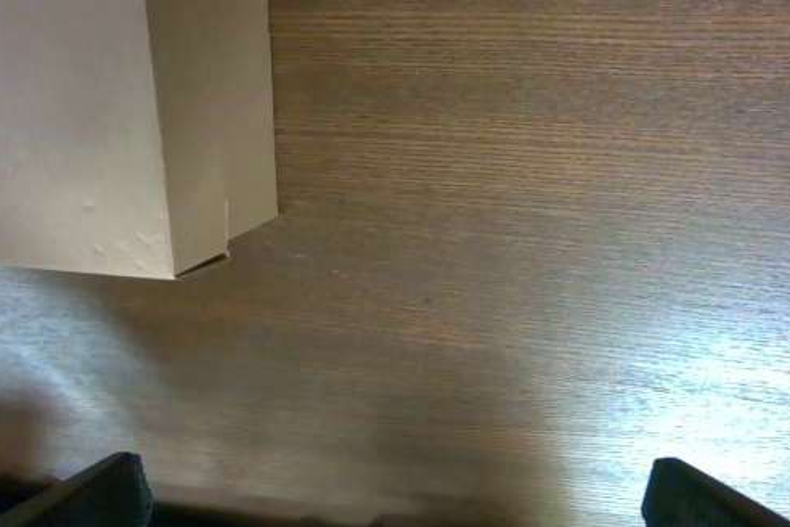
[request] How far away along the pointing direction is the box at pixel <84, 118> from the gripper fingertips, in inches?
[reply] Roughly 4.1 inches ahead of the tips.
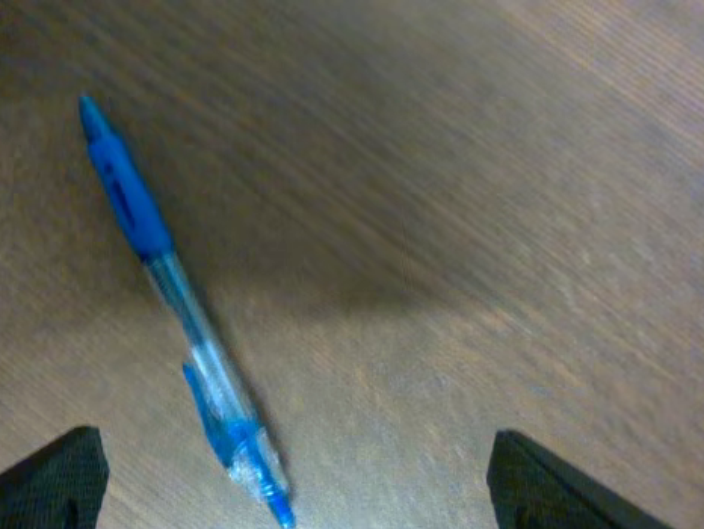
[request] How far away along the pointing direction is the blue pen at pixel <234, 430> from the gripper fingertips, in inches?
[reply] Roughly 1.6 inches ahead of the tips.
